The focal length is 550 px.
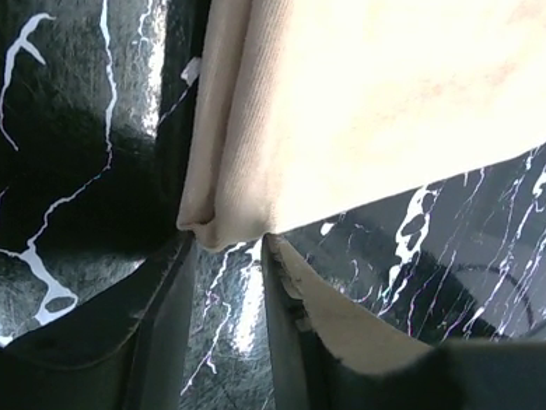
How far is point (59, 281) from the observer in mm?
129

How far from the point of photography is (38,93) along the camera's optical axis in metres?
0.102

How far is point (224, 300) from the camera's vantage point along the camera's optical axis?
0.583ft

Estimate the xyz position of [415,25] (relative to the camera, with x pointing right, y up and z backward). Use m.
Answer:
(0.040, 0.050, -0.154)

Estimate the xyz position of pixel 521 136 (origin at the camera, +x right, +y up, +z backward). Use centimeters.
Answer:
(10.1, 2.8, -22.8)

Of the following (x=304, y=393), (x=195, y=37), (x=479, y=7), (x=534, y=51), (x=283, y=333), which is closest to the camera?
(x=304, y=393)

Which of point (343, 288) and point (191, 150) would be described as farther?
point (343, 288)

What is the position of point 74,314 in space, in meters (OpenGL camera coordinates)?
(-0.032, -0.018, -0.088)

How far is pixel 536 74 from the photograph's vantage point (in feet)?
0.671

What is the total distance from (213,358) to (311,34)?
0.117 m

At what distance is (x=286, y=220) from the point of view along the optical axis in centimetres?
15.7

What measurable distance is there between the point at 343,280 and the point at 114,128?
0.133 metres

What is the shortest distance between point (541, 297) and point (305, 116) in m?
0.404

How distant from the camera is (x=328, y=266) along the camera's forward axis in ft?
0.694

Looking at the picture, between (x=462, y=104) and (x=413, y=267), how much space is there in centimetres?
10.2

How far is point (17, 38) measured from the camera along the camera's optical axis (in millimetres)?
95

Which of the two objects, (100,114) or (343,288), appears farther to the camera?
(343,288)

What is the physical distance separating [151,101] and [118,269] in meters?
0.046

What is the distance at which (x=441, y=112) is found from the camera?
0.599ft

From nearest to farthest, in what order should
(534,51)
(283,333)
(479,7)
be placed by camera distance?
(283,333) → (479,7) → (534,51)

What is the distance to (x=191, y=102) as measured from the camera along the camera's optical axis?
129mm

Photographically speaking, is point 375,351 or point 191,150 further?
point 191,150

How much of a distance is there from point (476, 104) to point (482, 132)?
16mm
